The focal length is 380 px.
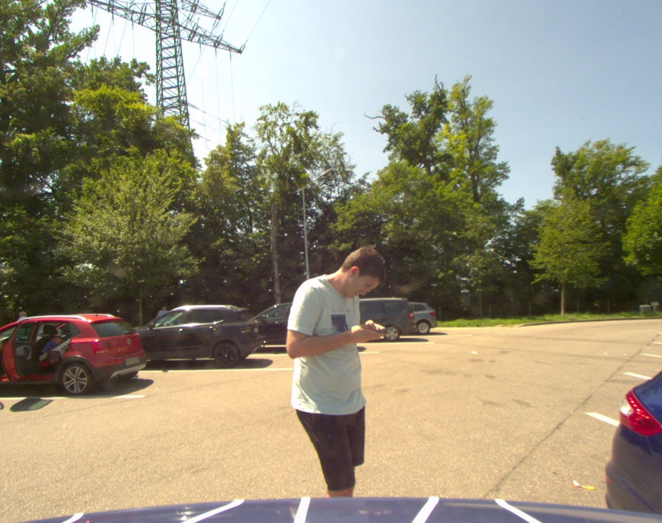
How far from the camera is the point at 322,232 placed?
2966 cm

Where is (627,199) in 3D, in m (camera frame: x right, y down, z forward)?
(28.74, -5.73, 39.98)

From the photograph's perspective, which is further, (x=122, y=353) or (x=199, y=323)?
(x=199, y=323)

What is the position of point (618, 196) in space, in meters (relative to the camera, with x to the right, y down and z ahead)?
(28.17, -6.14, 40.39)

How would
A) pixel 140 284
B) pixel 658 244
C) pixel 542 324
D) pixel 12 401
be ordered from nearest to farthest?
pixel 12 401, pixel 140 284, pixel 542 324, pixel 658 244

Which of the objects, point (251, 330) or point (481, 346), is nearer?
point (251, 330)

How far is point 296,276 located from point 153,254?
12.3 metres

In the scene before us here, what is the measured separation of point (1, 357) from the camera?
6802mm

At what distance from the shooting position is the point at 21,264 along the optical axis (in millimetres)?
19639

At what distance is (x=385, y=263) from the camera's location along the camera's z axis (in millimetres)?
29727

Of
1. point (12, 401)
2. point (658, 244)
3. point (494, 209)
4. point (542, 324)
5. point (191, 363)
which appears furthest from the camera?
point (494, 209)

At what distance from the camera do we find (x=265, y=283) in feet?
89.1

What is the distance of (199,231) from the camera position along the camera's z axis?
24.3 meters

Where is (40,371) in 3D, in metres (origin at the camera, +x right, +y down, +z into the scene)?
(-5.53, 2.07, 6.64)

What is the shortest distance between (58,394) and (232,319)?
4024mm

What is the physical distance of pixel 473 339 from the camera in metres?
15.5

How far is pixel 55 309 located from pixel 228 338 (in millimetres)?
17256

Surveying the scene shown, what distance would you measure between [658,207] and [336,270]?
71.6ft

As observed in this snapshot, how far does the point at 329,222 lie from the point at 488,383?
78.1ft

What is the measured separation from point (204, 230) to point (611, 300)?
130 feet

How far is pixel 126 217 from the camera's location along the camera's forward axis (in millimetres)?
17235

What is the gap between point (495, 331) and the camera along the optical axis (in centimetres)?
1904

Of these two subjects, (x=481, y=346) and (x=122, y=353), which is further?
(x=481, y=346)
